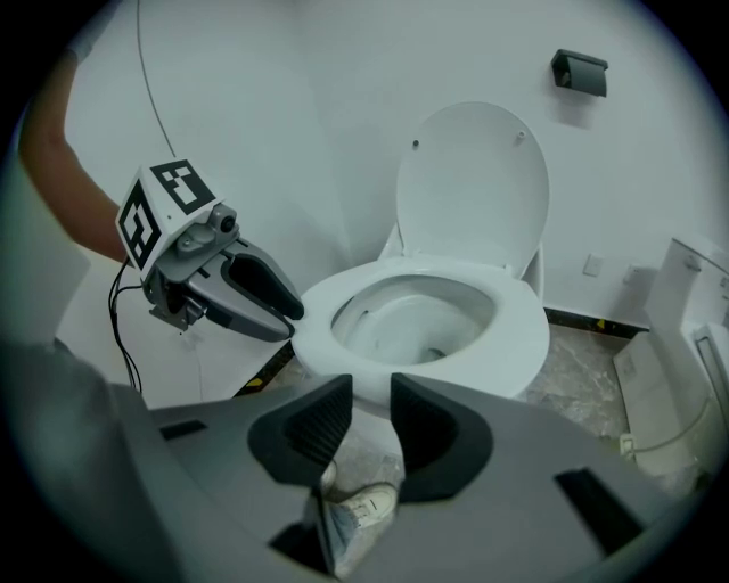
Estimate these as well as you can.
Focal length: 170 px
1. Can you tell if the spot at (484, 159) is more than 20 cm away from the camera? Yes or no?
yes
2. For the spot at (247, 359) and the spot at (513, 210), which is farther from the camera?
the spot at (247, 359)
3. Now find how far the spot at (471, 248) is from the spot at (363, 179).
65.5 cm
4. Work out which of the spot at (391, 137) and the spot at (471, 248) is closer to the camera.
the spot at (471, 248)
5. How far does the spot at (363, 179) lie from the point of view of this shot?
77.3 cm
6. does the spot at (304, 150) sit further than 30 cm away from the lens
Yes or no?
yes
